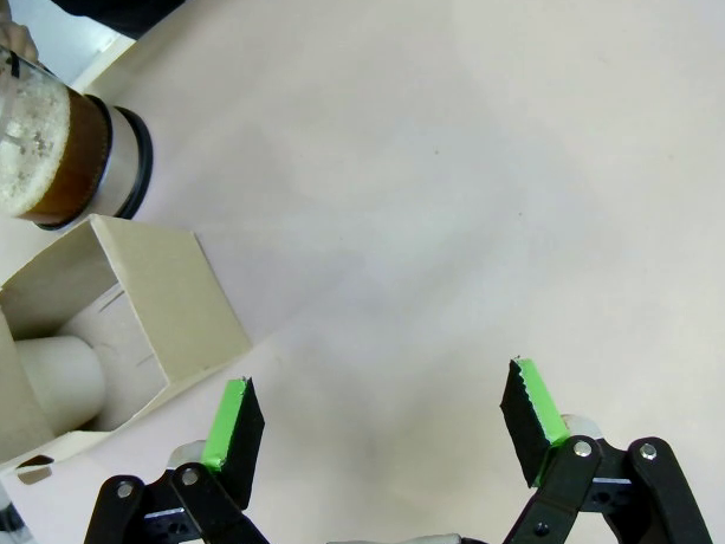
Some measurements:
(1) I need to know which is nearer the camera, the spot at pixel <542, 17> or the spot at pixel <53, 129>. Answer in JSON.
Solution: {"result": "spot at pixel <53, 129>"}
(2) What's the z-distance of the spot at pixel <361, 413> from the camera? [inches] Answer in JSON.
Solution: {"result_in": 9.3}
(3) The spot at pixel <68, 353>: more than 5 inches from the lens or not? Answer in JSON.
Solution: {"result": true}
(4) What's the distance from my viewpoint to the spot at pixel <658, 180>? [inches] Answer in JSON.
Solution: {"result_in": 8.7}
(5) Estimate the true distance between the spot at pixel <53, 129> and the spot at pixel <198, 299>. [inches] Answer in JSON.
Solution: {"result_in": 5.0}
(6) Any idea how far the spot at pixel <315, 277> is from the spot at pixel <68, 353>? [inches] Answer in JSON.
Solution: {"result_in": 6.9}
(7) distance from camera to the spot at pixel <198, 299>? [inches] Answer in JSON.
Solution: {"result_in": 8.5}
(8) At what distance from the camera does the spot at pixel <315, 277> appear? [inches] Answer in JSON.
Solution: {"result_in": 9.6}
